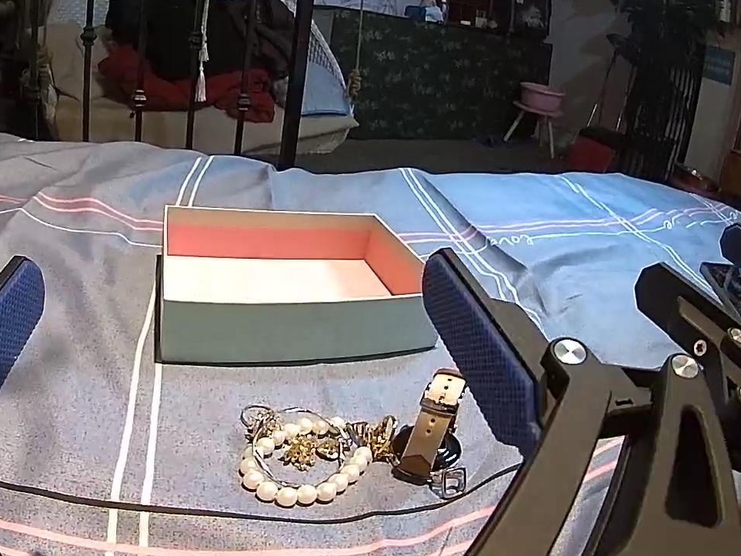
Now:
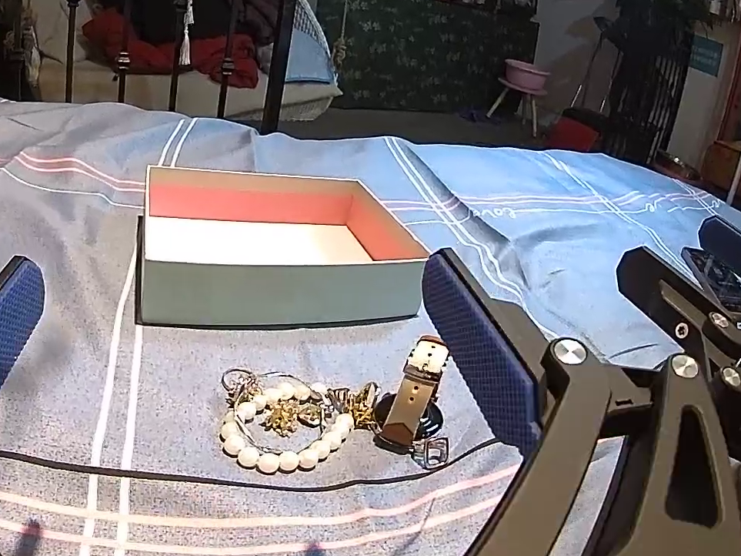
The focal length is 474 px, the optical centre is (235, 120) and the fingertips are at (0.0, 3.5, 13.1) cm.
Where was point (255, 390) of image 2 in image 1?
[274, 426]
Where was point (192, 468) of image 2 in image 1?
[211, 502]
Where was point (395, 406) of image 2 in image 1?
[413, 438]
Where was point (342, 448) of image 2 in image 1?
[360, 481]
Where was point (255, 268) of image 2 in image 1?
[273, 307]
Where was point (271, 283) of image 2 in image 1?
[289, 321]
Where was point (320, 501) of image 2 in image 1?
[338, 533]
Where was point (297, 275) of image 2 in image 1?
[315, 311]
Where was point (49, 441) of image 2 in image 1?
[69, 477]
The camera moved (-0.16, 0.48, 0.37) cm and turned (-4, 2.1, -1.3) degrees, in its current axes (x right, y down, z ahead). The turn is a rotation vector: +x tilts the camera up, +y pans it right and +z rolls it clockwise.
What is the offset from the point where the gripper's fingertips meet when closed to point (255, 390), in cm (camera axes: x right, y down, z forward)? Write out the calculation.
Same point in image 1: (274, 426)
Lens distortion: too large to triangulate
Depth by eye ≈ 21.9 cm
Right of the camera ≈ 1.0 cm
Down from the camera ≈ 14.1 cm
Offset = (right, down, depth) - fingertips = (1.0, 14.1, 21.9) - (0.0, 3.5, 13.1) = (1.0, 10.6, 8.8) cm
Is that point where the fingertips would close? no
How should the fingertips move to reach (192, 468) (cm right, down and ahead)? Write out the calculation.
Same point in image 1: (211, 502)
Lens distortion: too large to triangulate
Depth by eye ≈ 16.6 cm
Right of the camera ≈ -1.9 cm
Down from the camera ≈ 15.2 cm
Offset = (right, down, depth) - fingertips = (-1.9, 15.2, 16.6) - (0.0, 3.5, 13.1) = (-1.9, 11.7, 3.5) cm
Is that point where the fingertips would close? no
